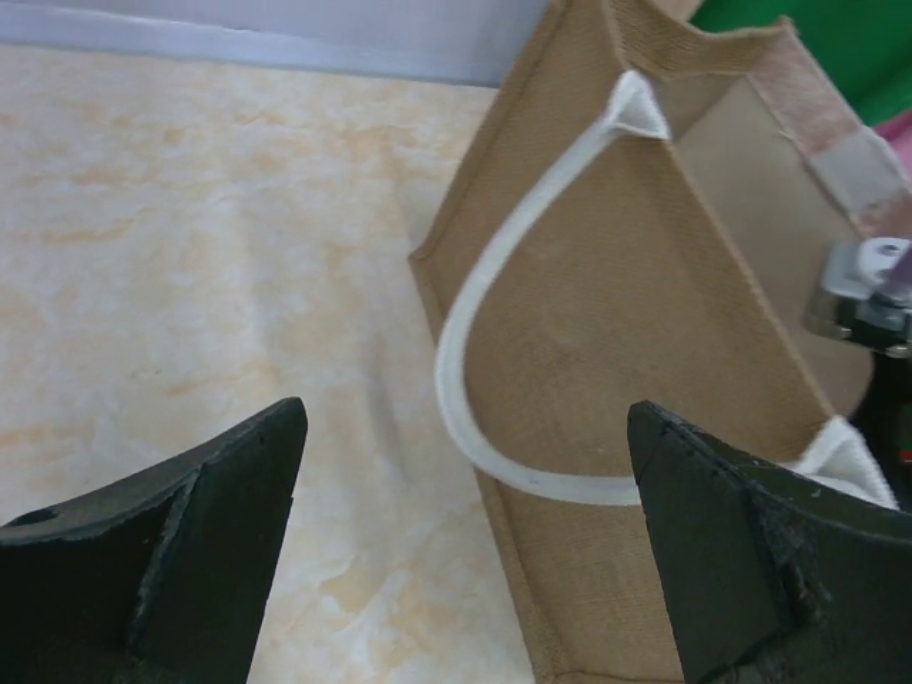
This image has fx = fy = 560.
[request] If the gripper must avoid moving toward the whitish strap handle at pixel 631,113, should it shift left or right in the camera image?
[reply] left
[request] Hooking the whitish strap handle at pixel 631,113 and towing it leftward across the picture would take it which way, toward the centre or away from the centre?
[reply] toward the centre
